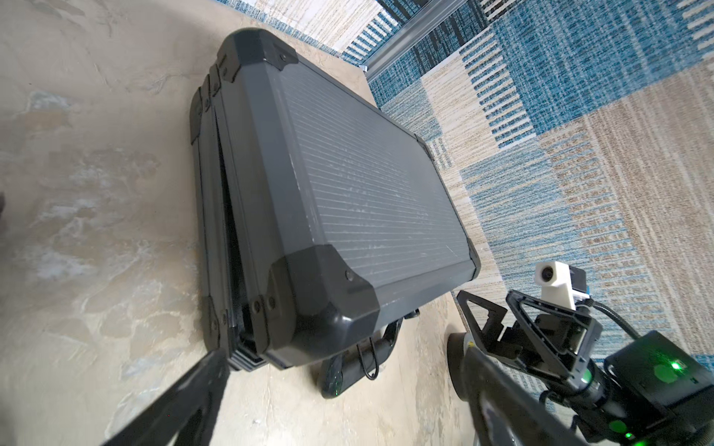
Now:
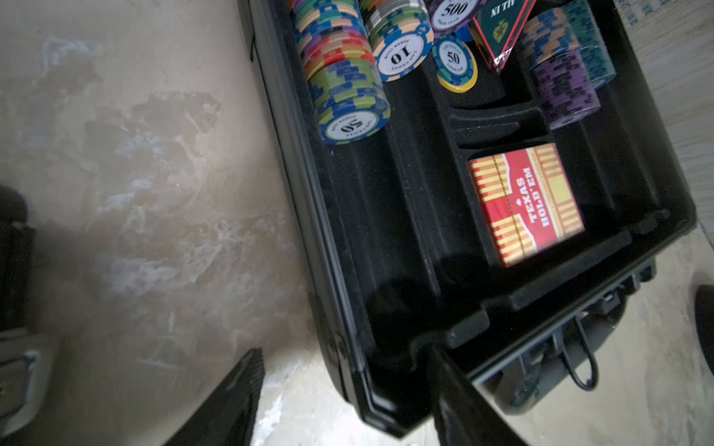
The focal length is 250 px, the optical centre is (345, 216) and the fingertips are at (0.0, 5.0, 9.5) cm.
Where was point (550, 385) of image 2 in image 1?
[352, 379]
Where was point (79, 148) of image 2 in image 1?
[39, 168]
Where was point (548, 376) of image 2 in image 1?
[349, 370]
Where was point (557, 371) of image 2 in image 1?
[356, 368]
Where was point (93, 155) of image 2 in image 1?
[50, 175]
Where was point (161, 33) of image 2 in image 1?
[128, 110]
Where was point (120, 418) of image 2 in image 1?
[17, 378]
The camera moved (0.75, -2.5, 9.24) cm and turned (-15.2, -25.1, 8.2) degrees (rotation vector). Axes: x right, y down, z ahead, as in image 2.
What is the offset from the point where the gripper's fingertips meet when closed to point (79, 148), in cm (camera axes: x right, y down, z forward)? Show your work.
In image 1: (39, 168)
Lens distortion: small
Without the rotation = (39, 168) rotated by (15.2, 25.1, -8.2) degrees = (210, 148)
Disparity in x = 210 − 79 = 131 px
Pixels from centre = 210 − 345 = -135 px
Depth = (focal length × move right − pixels from centre × move ahead) ÷ disparity = (250 × 0.75 − (-135) × 9.24) ÷ 131 = (187.5 − (-1247.4)) ÷ 131 = 1434.9 ÷ 131 = 11.0 cm
Right of the camera ≈ -11.7 cm
Down from the camera ≈ -2.8 cm
From the fingertips = (right, down, depth) − fingertips = (-11.7, -2.8, 11.0) − (0.0, 5.0, 9.5) = (-11.7, -7.8, 1.5) cm
Between the fingers? no
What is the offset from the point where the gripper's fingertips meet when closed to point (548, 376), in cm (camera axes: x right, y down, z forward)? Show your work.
In image 1: (349, 370)
Lens distortion: small
Without the rotation = (349, 370) rotated by (15.2, 25.1, -8.2) degrees = (478, 292)
Disparity in y = 292 − 376 = -84 px
Pixels from centre = 292 − 216 = 76 px
Depth = (focal length × move down − pixels from centre × move ahead) ÷ disparity = (250 × (-2.5) − 76 × 9.24) ÷ (-84) = (-625 − 702.24) ÷ (-84) = -1327.24 ÷ (-84) = 15.8 cm
Right of the camera ≈ 12.9 cm
Down from the camera ≈ 9.5 cm
From the fingertips = (right, down, depth) − fingertips = (12.9, 9.5, 15.8) − (0.0, 5.0, 9.5) = (12.9, 4.5, 6.3) cm
Between the fingers? no
